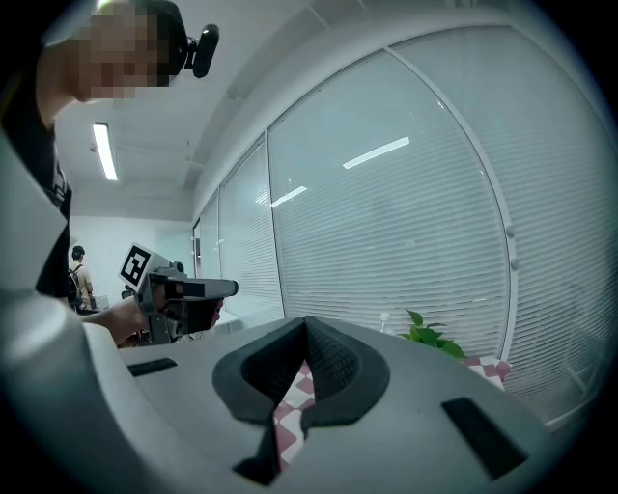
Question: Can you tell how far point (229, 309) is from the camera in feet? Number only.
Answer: 4.8

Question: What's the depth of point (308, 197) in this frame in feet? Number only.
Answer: 2.6

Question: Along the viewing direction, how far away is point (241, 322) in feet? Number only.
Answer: 4.2

